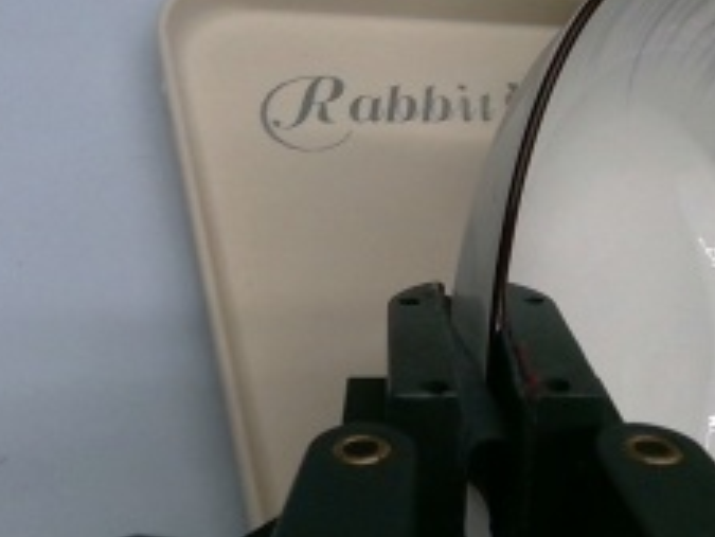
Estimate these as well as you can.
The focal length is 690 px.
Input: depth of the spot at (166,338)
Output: Approx. 17.9 cm.
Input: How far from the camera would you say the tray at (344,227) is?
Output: Approx. 21.0 cm.
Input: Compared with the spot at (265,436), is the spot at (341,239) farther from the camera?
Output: Yep.
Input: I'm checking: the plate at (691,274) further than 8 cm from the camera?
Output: Yep.
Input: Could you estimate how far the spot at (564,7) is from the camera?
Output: Approx. 28.9 cm.
